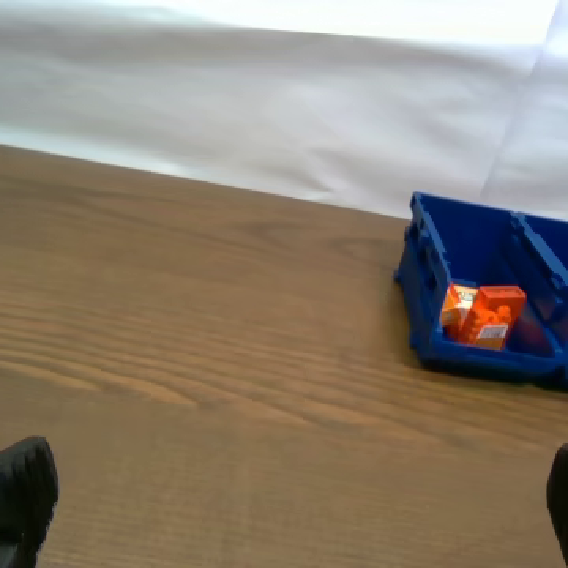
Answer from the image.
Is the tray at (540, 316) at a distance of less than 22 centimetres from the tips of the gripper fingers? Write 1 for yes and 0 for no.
0
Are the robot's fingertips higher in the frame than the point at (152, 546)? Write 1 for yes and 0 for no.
1
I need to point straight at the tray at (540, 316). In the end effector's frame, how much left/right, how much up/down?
17.3 centimetres right, 12.3 centimetres down
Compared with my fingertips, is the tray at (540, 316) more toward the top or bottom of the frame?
top
